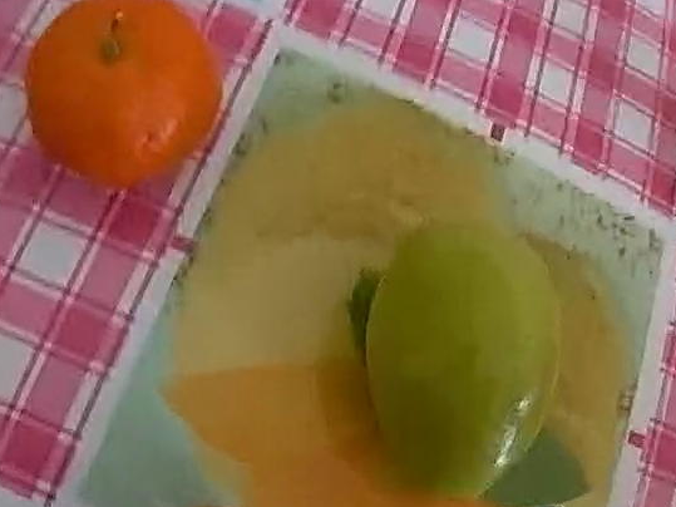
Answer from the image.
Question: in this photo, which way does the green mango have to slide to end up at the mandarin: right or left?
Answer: Left

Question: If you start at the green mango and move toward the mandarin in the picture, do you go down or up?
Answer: Up

